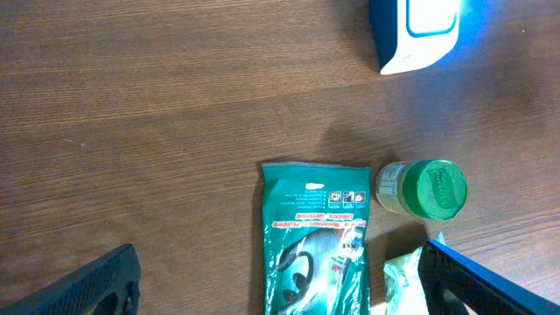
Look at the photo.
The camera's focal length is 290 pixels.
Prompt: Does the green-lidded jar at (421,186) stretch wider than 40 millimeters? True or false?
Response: true

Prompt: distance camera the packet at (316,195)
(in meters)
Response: 0.340

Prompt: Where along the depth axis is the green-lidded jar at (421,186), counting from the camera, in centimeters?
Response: 30.0

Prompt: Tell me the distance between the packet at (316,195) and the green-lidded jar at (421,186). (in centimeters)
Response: 11.5

